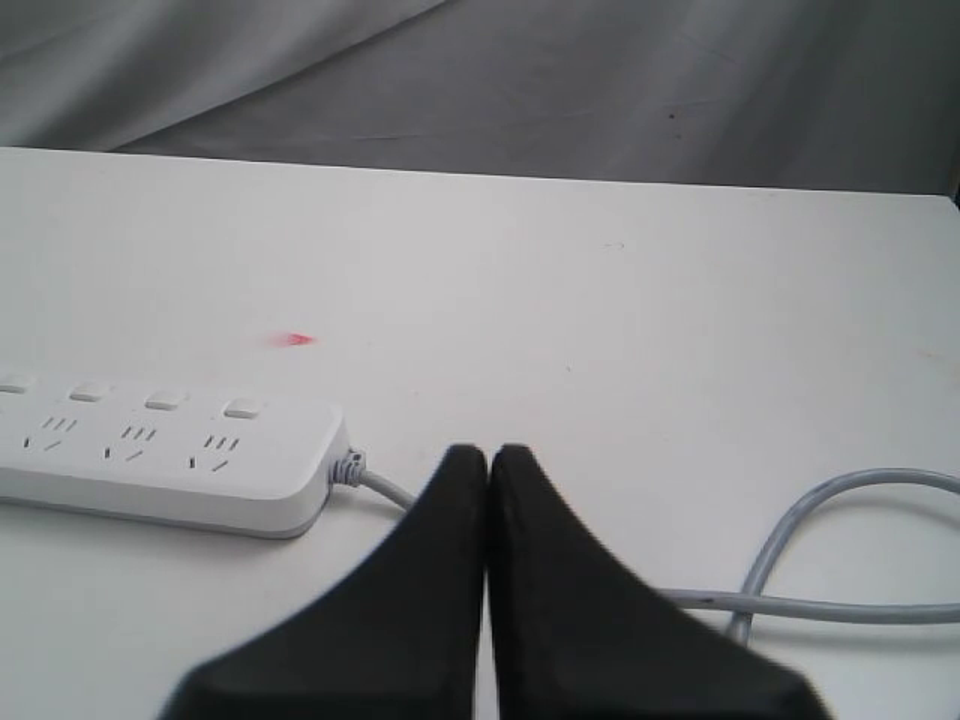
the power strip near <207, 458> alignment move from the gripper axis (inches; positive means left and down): [4.9, 4.0]
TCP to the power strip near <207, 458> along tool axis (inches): 7.9
